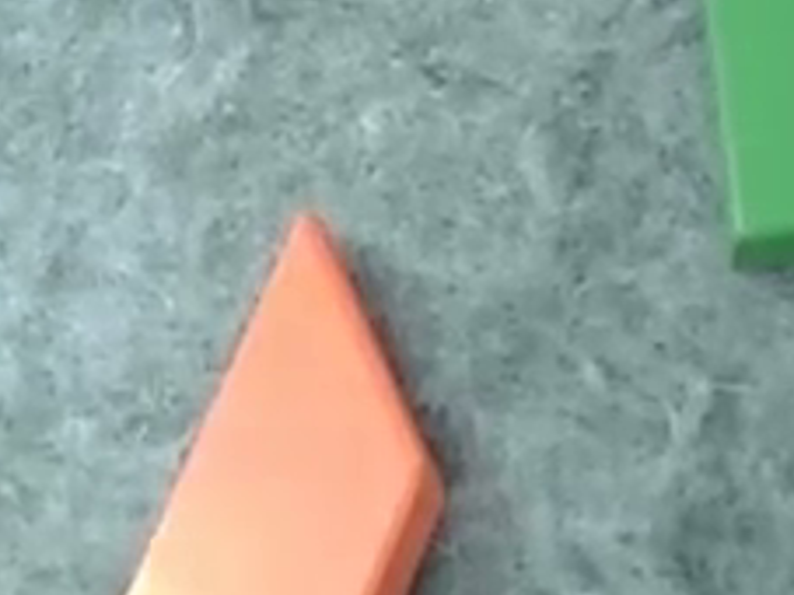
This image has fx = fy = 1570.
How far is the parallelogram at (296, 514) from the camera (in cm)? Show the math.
Actual size ≈ 2.5 cm
Edge pixels: (182, 467), (421, 566)
Size in pixels = sqrt((421 - 182)^2 + (566 - 467)^2) = 259 px
Distance from the camera = focal length * actual size / size in pixels = 1570 * 2.5 / 259 = 15.2 cm
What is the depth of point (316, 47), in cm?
16.6
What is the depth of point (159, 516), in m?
0.15
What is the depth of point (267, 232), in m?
0.16
